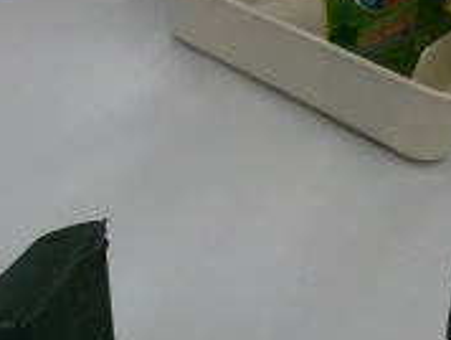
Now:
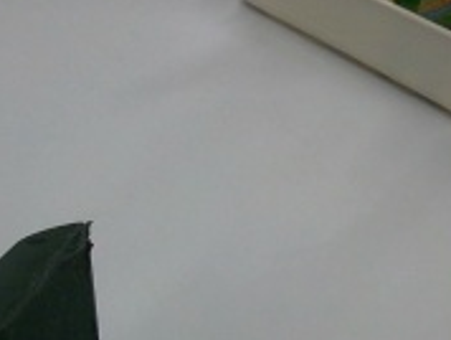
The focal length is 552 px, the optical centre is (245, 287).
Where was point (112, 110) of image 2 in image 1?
[29, 173]
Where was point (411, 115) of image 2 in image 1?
[358, 158]
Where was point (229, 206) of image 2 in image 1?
[155, 282]
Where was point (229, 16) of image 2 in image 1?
[162, 54]
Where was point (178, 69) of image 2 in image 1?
[104, 120]
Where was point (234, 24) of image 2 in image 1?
[167, 63]
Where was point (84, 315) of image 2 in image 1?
on the gripper
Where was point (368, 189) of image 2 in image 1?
[310, 250]
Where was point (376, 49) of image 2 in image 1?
[317, 88]
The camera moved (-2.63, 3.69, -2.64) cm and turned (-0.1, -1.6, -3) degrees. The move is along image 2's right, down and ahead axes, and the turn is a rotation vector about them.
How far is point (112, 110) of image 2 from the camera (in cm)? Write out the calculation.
Same point in image 1: (29, 173)
Lens distortion: small
Corrected for the turn = (29, 173) rotated by (0.1, 1.6, 3) degrees = (53, 163)
Parallax in x = 53 − 112 = -59 px
Pixels from centre = 53 − 245 = -192 px
Depth = (focal length × move right − pixels from centre × move ahead) ÷ parallax = (552 × (-2.63) − (-192) × (-2.64)) ÷ (-59) = (-1451.76 − 506.88) ÷ (-59) = -1958.64 ÷ (-59) = 33.2 cm
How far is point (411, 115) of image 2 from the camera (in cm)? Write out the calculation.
Same point in image 1: (358, 158)
Lens distortion: small
Corrected for the turn = (358, 158) rotated by (0.1, 1.6, 3) degrees = (381, 163)
Parallax in y = 163 − 115 = 48 px
Pixels from centre = 163 − 287 = -124 px
Depth = (focal length × move down − pixels from centre × move ahead) ÷ parallax = (552 × 3.69 − (-124) × (-2.64)) ÷ 48 = (2036.88 − 327.36) ÷ 48 = 1709.52 ÷ 48 = 35.6 cm
